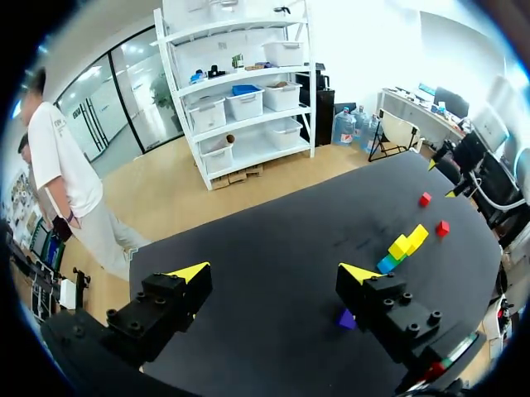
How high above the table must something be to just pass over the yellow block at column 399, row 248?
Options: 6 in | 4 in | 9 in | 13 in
4 in
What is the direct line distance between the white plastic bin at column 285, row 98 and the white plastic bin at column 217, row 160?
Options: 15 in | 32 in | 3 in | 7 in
32 in
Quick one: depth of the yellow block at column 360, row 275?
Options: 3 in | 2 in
3 in
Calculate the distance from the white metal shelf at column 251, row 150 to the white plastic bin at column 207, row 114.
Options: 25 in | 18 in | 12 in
25 in
